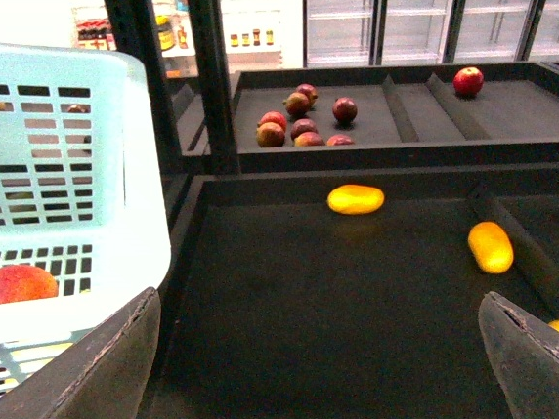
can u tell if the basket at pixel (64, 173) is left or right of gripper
From what I can see, left.

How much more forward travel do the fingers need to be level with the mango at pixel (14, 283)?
Around 0.168 m to go.

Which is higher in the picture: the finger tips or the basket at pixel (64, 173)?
In the picture, the basket at pixel (64, 173) appears higher than the finger tips.

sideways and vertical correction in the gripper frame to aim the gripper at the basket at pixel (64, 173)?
Go 0.228 m left and 0.083 m down.

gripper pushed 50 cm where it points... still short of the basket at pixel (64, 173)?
nope

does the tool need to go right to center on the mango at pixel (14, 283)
nope

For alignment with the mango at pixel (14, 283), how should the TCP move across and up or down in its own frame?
Go 0.231 m left and 0.135 m down.

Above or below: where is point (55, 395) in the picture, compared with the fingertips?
Point (55, 395) appears below the fingertips in the picture.

